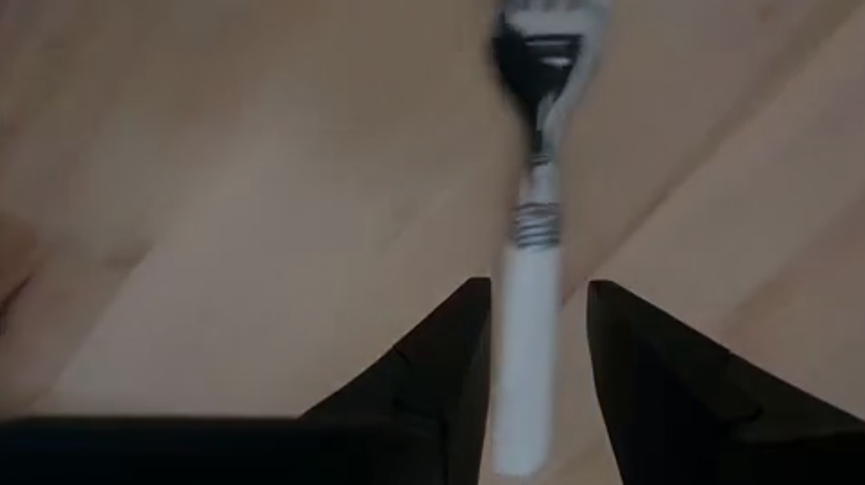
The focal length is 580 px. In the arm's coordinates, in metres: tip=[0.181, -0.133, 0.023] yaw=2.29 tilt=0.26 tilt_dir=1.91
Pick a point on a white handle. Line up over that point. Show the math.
White handle: pixel (532, 299)
Spot straight below the gripper: (505, 232)
Error right in the picture ≈ 0.005 m
Error up in the picture ≈ -0.018 m
Picture right, in the arm's axes = (cos(yaw), sin(yaw)) = (cos(2.29), sin(2.29)) = (-0.659, 0.752)
Picture up, in the arm's axes = (-sin(yaw), cos(yaw)) = (-0.752, -0.659)
Move = error right × picture right + error up × picture up = 0.005 × (-0.659, 0.752) + (-0.018) × (-0.752, -0.659) = (0.010, 0.016) m
Target = tip + move = (0.181, -0.133) + (0.010, 0.016) = (0.191, -0.117) m
Length of the move = √(0.010² + 0.016²) = 0.019 m
Lined up before moving (within 0.02 m)? 0.019 < 0.02, so yes
